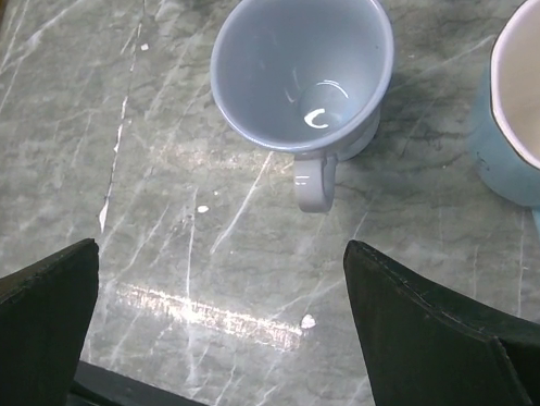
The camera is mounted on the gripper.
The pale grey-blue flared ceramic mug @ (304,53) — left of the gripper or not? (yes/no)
no
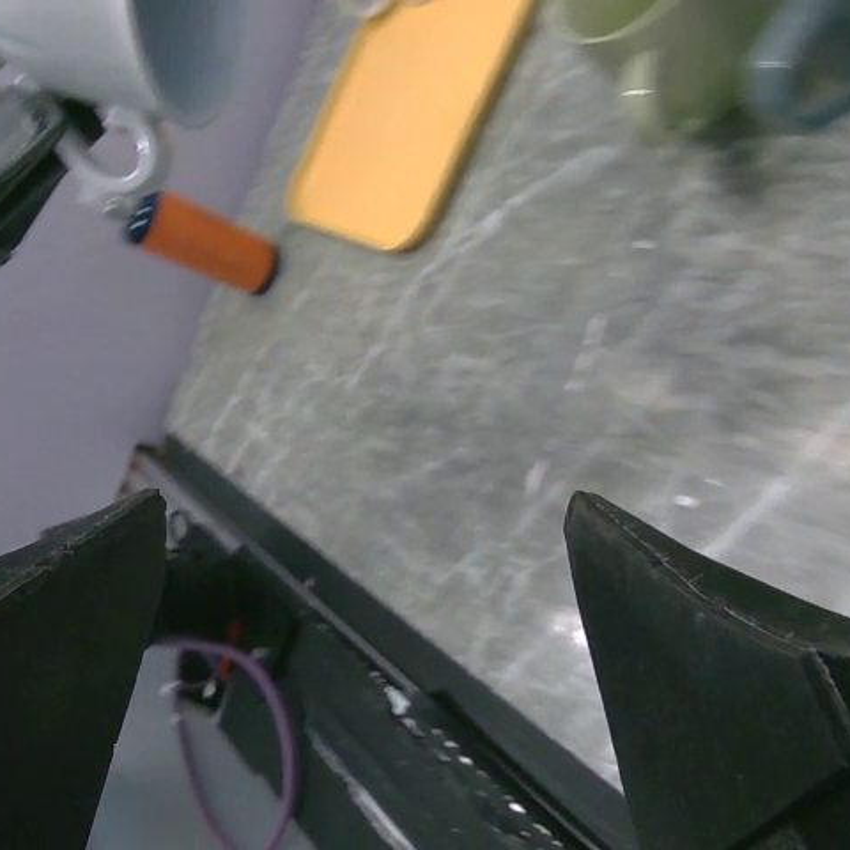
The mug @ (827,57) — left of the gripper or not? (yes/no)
no
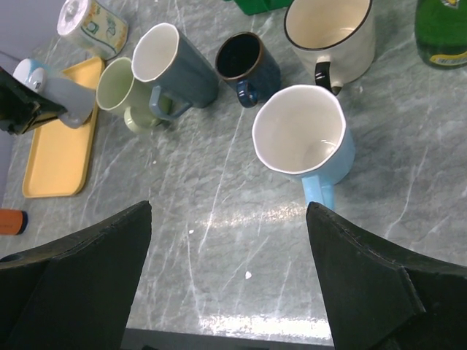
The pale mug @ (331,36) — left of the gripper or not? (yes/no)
no
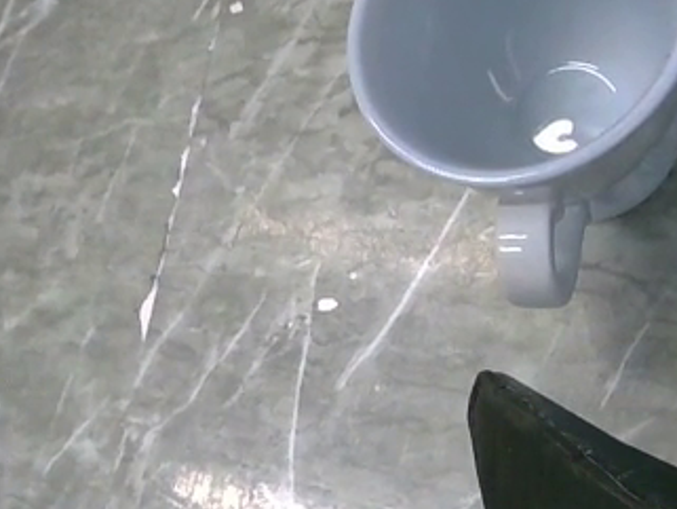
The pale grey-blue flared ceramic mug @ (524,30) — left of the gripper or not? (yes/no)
no
